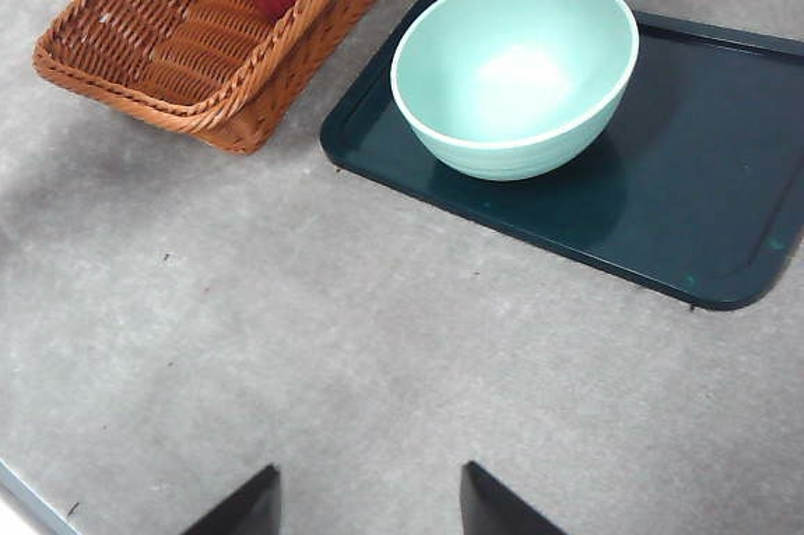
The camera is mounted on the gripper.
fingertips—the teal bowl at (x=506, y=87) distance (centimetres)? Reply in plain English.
About 31.4 cm straight-line.
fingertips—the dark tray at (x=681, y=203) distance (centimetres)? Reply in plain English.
About 26.5 cm straight-line.
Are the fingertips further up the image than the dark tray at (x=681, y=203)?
No.
